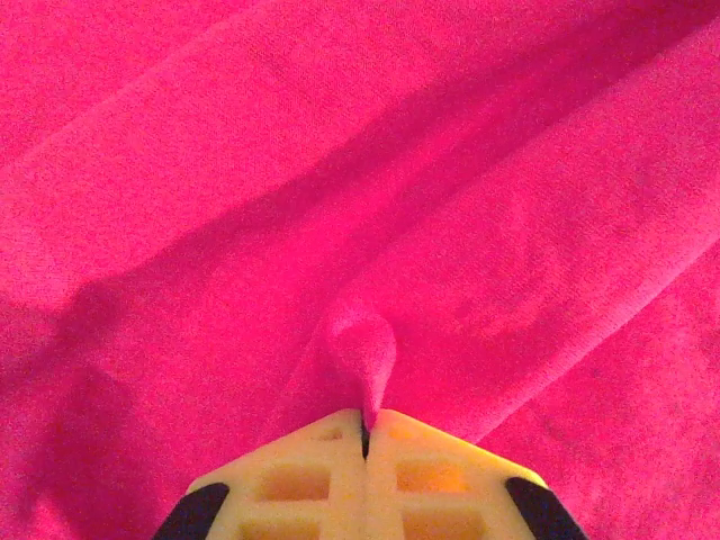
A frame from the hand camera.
[request] How far does the camera sit from the spot at pixel <334, 260>?
[reply] It's about 105 millimetres away.
[request] What depth would a depth sensor at the camera report for the spot at pixel <52, 334>?
[reply] Looks like 112 millimetres.
[request] distance camera the t-shirt at <471, 201>
[reply] The t-shirt at <471, 201> sits about 95 millimetres away.
[request] For the spot at pixel <79, 478> and the spot at pixel <701, 168>, how much farther from the camera is the first?
[reply] The spot at pixel <79, 478> is farther by 27 millimetres.
[request] How far is it from the t-shirt at <471, 201> over to the spot at pixel <701, 168>?
[reply] My estimate is 44 millimetres.
[request] Is the spot at pixel <241, 276> more than 70 millimetres from where the picture was taken? Yes or no?
[reply] Yes
